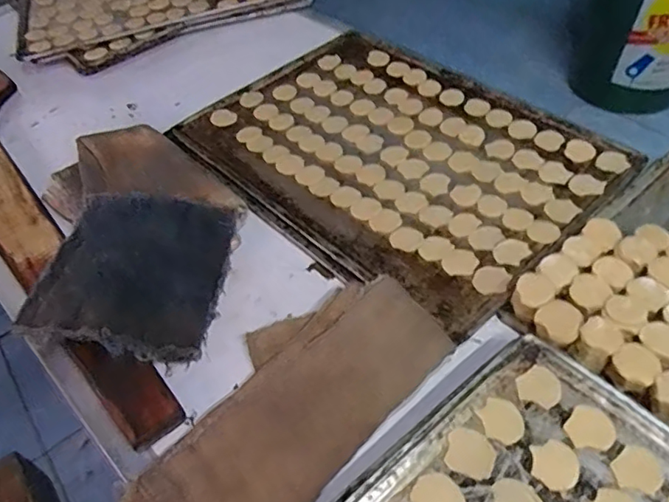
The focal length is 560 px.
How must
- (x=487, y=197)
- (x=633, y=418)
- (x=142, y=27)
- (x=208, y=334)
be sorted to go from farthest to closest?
1. (x=142, y=27)
2. (x=487, y=197)
3. (x=208, y=334)
4. (x=633, y=418)

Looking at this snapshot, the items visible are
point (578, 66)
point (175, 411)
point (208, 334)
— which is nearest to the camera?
point (175, 411)

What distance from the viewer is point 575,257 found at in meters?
0.508

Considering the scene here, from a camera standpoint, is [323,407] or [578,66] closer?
[323,407]

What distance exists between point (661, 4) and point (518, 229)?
159.0 cm

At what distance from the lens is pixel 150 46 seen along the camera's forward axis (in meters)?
0.849

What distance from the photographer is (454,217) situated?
0.588 metres

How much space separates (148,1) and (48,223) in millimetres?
468

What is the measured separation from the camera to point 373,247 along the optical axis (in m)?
0.564

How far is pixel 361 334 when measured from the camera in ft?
1.525

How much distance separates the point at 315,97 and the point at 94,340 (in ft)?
1.418

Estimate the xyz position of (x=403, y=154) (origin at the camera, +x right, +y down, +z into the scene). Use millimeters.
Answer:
(81, -112, 656)

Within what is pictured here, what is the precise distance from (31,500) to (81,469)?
15.6 centimetres

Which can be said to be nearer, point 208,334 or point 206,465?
point 206,465

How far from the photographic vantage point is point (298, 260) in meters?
0.561

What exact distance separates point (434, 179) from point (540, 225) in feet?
0.410

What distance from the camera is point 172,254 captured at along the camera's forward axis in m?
0.555

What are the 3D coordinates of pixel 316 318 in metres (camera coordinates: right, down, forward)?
(-0.016, 0.059, 0.491)

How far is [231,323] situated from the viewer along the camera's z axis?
51.7 cm

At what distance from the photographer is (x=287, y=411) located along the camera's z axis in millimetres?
428

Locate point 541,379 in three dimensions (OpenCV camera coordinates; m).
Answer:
(0.155, 0.096, 0.428)

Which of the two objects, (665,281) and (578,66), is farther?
(578,66)

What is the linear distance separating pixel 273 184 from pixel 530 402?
358 mm
